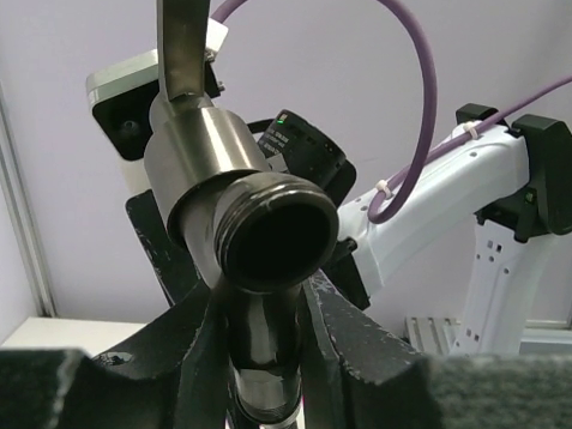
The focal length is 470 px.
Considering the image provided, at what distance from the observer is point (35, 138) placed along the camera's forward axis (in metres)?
0.82

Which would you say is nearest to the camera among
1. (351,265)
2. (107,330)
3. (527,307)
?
(351,265)

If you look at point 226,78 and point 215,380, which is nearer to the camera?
point 215,380

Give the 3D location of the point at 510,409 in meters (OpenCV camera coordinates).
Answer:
(0.016, 0.013, 0.033)

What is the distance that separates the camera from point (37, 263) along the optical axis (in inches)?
35.77

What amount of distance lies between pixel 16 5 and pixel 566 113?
2.867 ft

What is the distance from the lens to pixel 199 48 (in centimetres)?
12.5

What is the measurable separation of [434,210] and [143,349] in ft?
1.09

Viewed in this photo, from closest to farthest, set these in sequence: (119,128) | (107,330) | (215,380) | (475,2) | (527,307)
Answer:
(215,380) < (119,128) < (527,307) < (475,2) < (107,330)

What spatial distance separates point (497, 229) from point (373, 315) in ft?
1.53

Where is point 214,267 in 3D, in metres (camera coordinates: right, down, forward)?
(-0.016, 0.012, 0.107)

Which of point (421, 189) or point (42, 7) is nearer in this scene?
point (421, 189)

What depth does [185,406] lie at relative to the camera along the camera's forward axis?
7.1cm

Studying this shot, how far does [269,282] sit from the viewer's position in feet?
0.34

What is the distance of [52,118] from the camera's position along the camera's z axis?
31.58 inches

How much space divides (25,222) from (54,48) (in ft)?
1.09

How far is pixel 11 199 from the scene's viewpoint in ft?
2.79

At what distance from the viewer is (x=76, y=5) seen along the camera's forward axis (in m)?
0.72

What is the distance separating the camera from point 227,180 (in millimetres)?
113

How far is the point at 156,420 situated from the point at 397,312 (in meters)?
0.87

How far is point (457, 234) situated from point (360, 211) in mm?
493

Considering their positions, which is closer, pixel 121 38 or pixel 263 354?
pixel 263 354

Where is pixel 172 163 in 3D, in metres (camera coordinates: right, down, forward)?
(-0.029, -0.013, 0.119)
